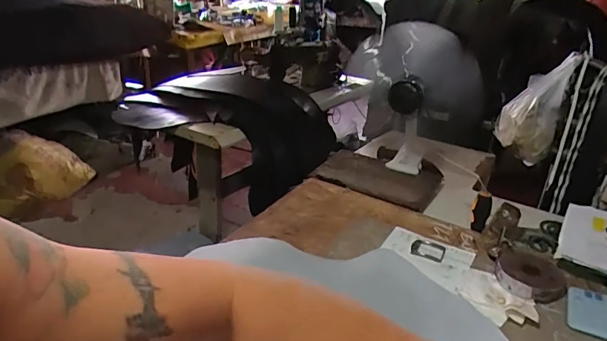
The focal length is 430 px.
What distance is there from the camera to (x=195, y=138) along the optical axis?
4.763ft

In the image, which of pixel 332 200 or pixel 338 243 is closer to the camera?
pixel 338 243

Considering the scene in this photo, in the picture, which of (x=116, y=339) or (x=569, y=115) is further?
(x=569, y=115)

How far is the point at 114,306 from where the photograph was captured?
234mm

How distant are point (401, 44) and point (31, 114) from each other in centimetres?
202.2

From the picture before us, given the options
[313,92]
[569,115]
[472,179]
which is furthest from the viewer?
[313,92]

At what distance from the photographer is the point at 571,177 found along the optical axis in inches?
42.86

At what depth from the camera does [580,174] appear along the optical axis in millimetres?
1073

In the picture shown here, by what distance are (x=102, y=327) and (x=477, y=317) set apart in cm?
55.9

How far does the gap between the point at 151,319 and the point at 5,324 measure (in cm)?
7.5

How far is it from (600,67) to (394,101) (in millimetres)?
496

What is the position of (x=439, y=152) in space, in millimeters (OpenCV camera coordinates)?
(425, -57, 1338)

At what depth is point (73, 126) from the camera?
257.5 cm

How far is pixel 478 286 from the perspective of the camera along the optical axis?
0.689 meters

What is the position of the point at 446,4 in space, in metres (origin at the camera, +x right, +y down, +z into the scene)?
(0.626, -0.730, 1.877)

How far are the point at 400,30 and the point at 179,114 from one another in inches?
37.13

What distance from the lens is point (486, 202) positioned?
83.5 cm

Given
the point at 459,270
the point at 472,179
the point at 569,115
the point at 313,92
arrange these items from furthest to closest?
the point at 313,92, the point at 472,179, the point at 569,115, the point at 459,270

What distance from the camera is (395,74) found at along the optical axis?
38.33 inches

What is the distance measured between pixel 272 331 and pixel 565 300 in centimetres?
56.2

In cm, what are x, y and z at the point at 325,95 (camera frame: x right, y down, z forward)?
(11.1, -37.9, 217.7)

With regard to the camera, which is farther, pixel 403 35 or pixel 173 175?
pixel 173 175

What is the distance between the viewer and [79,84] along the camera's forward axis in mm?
2465
